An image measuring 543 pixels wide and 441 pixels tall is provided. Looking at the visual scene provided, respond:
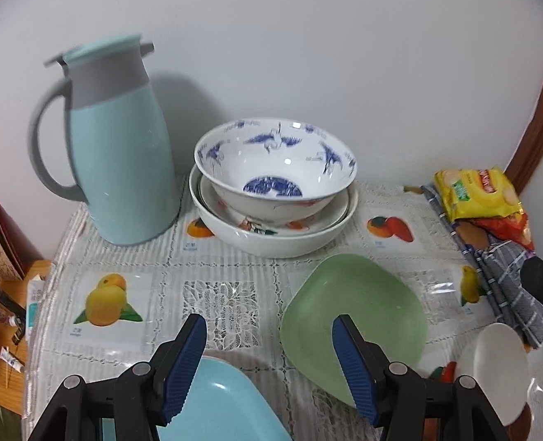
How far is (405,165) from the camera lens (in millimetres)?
433

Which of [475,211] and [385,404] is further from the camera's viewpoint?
[475,211]

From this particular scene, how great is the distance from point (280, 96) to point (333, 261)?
0.237 m

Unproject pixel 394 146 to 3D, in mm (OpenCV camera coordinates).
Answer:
(220, -139, 406)

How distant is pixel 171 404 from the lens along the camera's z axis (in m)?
0.056

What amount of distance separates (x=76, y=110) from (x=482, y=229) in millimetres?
650

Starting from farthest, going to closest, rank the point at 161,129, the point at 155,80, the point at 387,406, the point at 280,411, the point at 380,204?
the point at 380,204, the point at 155,80, the point at 161,129, the point at 280,411, the point at 387,406

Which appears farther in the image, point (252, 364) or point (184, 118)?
point (184, 118)

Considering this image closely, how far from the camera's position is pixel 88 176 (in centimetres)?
20.7

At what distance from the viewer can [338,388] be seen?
0.595 feet

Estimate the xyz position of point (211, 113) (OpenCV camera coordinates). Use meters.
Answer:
(-0.082, -0.154, 0.330)

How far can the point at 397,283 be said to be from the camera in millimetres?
239

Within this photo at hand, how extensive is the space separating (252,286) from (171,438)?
17.3cm

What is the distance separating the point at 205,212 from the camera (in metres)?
0.235

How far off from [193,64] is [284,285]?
30.1cm

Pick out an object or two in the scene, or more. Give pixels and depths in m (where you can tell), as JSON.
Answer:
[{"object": "larger white bowl", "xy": [274, 240], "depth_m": 0.224}, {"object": "blue-and-white bowl", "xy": [276, 166], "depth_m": 0.347}, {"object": "green plate", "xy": [356, 323]}, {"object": "light blue plate", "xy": [224, 438], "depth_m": 0.143}, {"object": "light blue jug", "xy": [117, 150], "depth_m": 0.204}, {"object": "small white dish", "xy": [496, 372]}]

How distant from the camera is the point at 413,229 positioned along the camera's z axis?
0.358 meters

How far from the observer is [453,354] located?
0.214 metres
